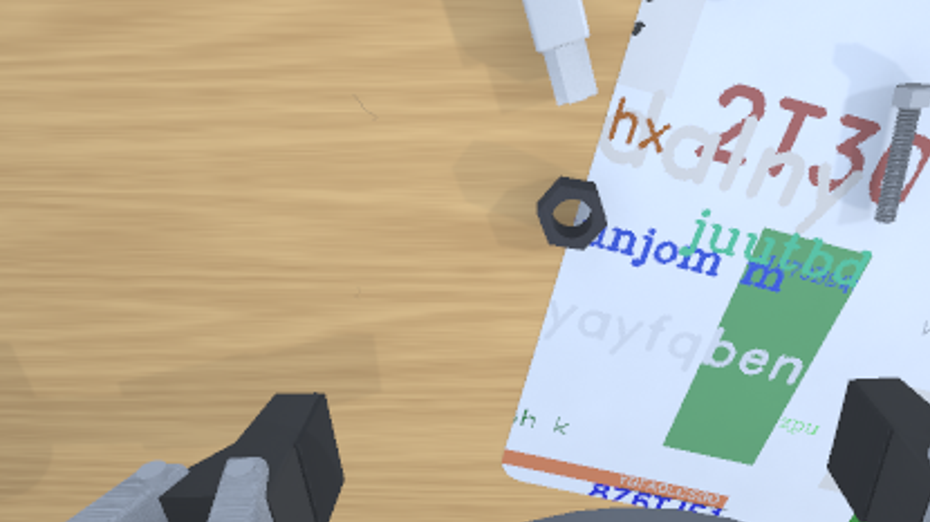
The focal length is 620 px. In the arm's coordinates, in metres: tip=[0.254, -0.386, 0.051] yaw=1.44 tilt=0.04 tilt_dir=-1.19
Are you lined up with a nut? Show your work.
Nut: pixel (579, 231)
Where the gripper would land: (573, 265)
Offset right in the image ≈ 0.002 m
Offset up in the image ≈ 0.014 m
Image right, in the arm's axes = (cos(yaw), sin(yaw)) = (cos(1.44), sin(1.44)) = (0.130, 0.991)
Image up, in the arm's axes = (-sin(yaw), cos(yaw)) = (-0.991, 0.130)
Move = offset right × image right + offset up × image up = 0.002 × (0.130, 0.991) + 0.014 × (-0.991, 0.130) = (-0.014, 0.004) m
Goal = tip + move = (0.254, -0.386) + (-0.014, 0.004) = (0.240, -0.382) m
Length of the move = √((-0.014)² + 0.004²) = 0.015 m
Lined up (within 0.02 m)? 0.015 < 0.02, so yes
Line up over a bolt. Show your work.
Bolt: pixel (901, 144)
Where the gripper would land: (573, 265)
Offset right in the image ≈ 0.095 m
Offset up in the image ≈ 0.040 m
Image right, in the arm's axes = (cos(yaw), sin(yaw)) = (cos(1.44), sin(1.44)) = (0.130, 0.991)
Image up, in the arm's axes = (-sin(yaw), cos(yaw)) = (-0.991, 0.130)
Move = offset right × image right + offset up × image up = 0.095 × (0.130, 0.991) + 0.040 × (-0.991, 0.130) = (-0.027, 0.099) m
Goal = tip + move = (0.254, -0.386) + (-0.027, 0.099) = (0.227, -0.287) m
Length of the move = √((-0.027)² + 0.099²) = 0.103 m
Lined up before the move (within 0.02 m)? 0.103 ≥ 0.02, so no
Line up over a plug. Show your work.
Plug: pixel (556, 16)
Where the gripper would land: (573, 265)
Offset right in the image ≈ -0.005 m
Offset up in the image ≈ 0.076 m
Image right, in the arm's axes = (cos(yaw), sin(yaw)) = (cos(1.44), sin(1.44)) = (0.130, 0.991)
Image up, in the arm's axes = (-sin(yaw), cos(yaw)) = (-0.991, 0.130)
Move = offset right × image right + offset up × image up = -0.005 × (0.130, 0.991) + 0.076 × (-0.991, 0.130) = (-0.076, 0.005) m
Goal = tip + move = (0.254, -0.386) + (-0.076, 0.005) = (0.178, -0.381) m
Length of the move = √((-0.076)² + 0.005²) = 0.076 m
Lined up before the move (within 0.02 m)? 0.076 ≥ 0.02, so no
